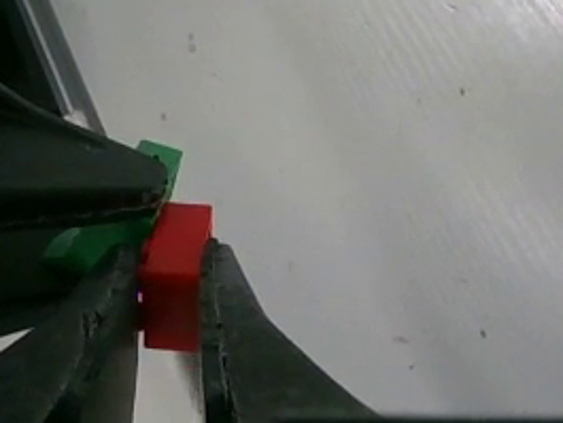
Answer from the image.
For the red lego near (x=175, y=262) versus the spot at pixel (x=510, y=15), closer to the camera is the red lego near (x=175, y=262).
From where the picture was taken, the spot at pixel (x=502, y=11) is about 274 millimetres away.
The real-world distance between the spot at pixel (x=311, y=9) and the red lego near (x=175, y=262) is approximately 212 millimetres.
In this image, the depth of the spot at pixel (x=459, y=385) is roughly 300 millimetres.
Along the camera's viewing axis, the spot at pixel (x=64, y=232) is 144 millimetres out.
The z-distance from the camera to the spot at pixel (x=360, y=364) is 330 millimetres.
